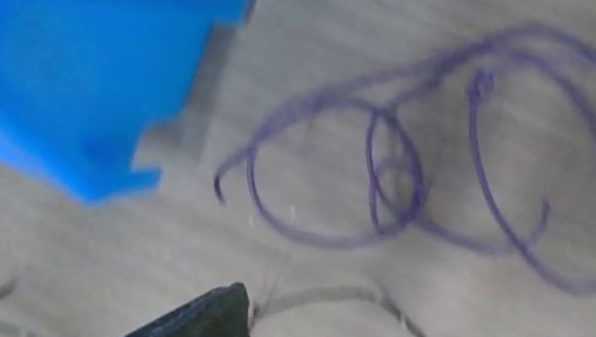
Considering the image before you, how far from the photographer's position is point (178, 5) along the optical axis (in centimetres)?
22.8

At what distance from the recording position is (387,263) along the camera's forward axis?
251 millimetres

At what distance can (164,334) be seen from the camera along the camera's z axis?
12.1 centimetres

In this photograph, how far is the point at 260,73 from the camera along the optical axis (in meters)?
0.262

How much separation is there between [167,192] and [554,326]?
5.76 inches

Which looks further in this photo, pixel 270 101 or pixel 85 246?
pixel 85 246

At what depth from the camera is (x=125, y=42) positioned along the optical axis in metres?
0.216

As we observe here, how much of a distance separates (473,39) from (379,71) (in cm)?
3.3

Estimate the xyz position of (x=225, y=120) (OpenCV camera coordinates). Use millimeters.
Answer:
(-24, -16, 269)

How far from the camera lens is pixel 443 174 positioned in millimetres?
240

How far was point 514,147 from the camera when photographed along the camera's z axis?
0.230 m

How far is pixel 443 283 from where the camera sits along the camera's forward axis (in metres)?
0.244

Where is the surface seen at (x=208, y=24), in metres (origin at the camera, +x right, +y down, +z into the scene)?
(-0.027, -0.047, 0.256)

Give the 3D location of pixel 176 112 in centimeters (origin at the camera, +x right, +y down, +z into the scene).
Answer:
(-3.8, -1.8, 25.6)

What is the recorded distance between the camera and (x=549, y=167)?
0.226 m

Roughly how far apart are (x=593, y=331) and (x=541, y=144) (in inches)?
2.56

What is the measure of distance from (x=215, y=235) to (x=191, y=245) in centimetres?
1.1

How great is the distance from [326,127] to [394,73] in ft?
0.098

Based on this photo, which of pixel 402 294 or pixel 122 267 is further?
pixel 122 267

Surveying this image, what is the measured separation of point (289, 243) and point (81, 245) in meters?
0.084
